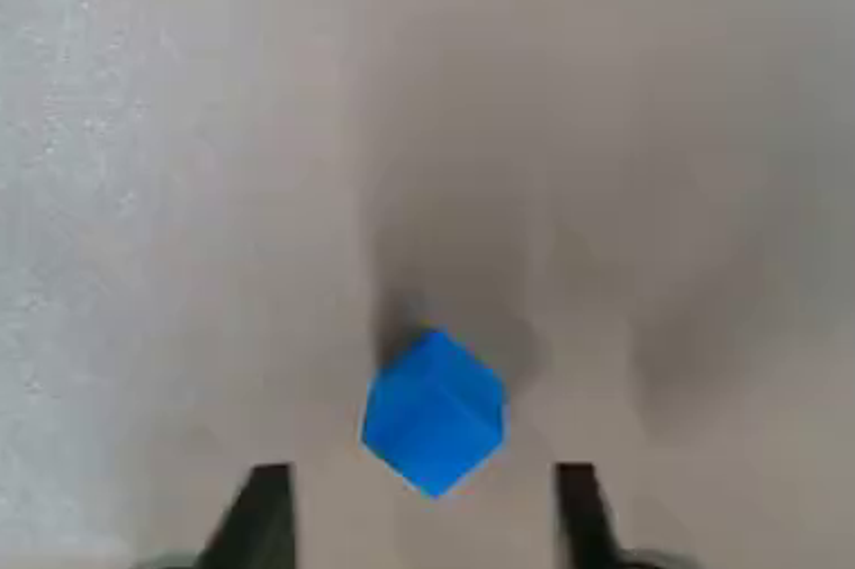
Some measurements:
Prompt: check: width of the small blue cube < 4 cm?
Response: yep

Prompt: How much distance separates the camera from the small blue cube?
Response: 15.7 cm

